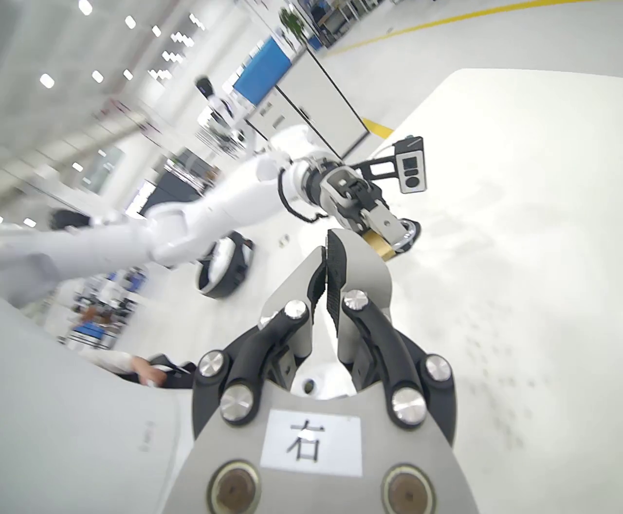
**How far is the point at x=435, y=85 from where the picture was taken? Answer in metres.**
1.89 meters

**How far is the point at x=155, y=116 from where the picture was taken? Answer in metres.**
5.34 meters

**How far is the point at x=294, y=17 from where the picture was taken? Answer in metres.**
5.08 meters

